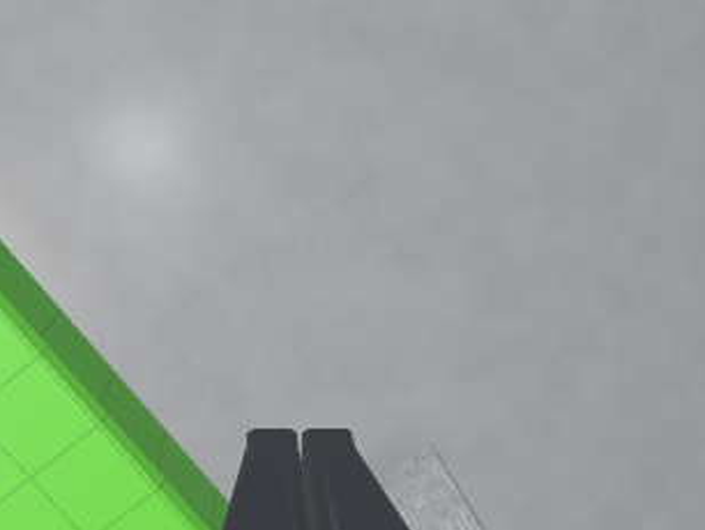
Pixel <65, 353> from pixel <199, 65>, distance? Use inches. Approx. 30.5 inches
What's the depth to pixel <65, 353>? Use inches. Approx. 7.4 inches
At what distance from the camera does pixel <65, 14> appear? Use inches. Approx. 35.2 inches
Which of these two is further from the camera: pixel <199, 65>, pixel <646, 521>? Pixel <646, 521>
